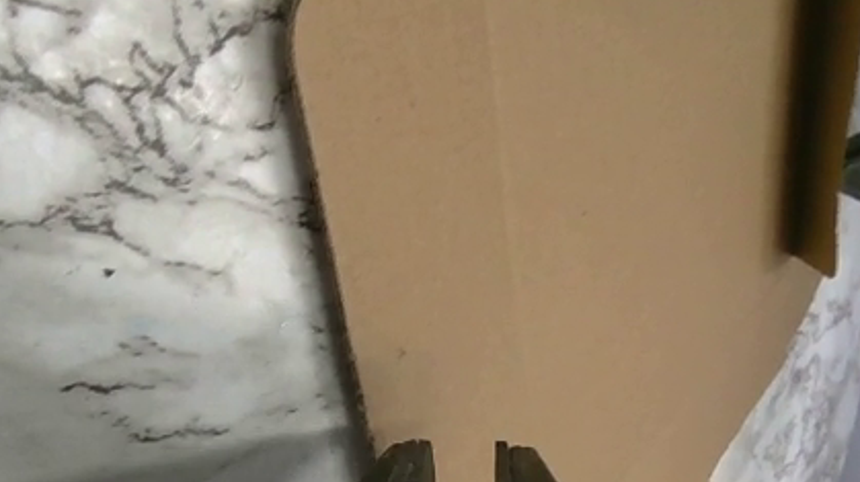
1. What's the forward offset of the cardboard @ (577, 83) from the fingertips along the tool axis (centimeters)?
9.7
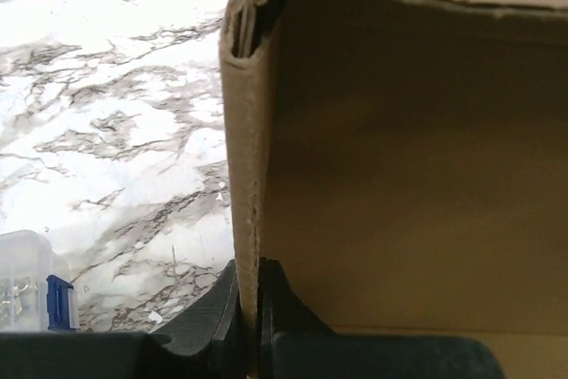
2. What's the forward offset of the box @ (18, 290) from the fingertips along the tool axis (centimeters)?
2.4
